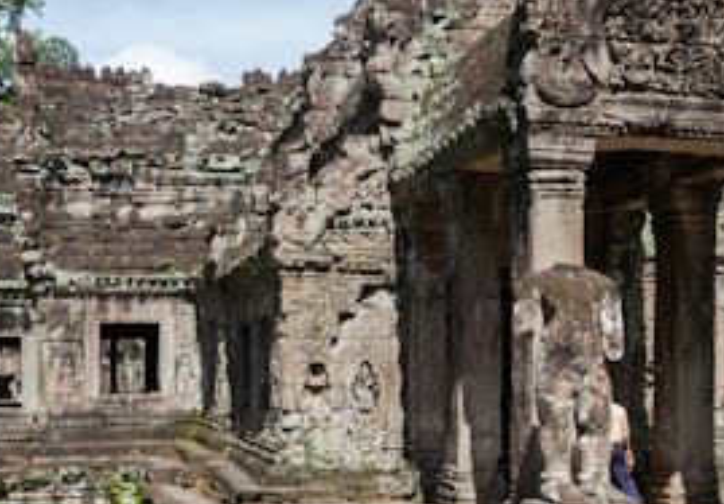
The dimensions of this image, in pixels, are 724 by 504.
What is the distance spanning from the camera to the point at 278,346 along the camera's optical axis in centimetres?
1121

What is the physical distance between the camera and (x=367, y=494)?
1078 centimetres

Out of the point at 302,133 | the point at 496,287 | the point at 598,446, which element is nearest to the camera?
the point at 598,446

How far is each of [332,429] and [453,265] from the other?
231 cm

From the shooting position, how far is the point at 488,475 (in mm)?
9646

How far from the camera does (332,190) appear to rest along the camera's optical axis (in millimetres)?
11105

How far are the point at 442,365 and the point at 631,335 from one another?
7.12ft

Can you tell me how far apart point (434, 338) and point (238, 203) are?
855cm

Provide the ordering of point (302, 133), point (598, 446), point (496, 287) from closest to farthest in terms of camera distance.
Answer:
point (598, 446)
point (496, 287)
point (302, 133)

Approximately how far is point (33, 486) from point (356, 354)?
578 cm

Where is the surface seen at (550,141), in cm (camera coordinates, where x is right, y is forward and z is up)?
(130, 779, 77)

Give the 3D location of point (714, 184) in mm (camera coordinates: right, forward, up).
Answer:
(3091, 9989, 598)

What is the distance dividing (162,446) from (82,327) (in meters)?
2.27

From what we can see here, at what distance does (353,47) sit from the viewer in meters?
14.9

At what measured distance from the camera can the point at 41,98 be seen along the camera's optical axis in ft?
62.5

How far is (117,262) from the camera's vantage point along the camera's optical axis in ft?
56.7

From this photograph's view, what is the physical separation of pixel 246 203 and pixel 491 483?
30.3 feet

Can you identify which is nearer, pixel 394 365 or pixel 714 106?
pixel 714 106

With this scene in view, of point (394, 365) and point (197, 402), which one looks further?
point (197, 402)

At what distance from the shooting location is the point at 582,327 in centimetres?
708

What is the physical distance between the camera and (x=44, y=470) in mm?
14841

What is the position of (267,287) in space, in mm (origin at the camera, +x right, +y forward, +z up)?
(-1017, 12052, -371)

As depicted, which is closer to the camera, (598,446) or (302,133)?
(598,446)
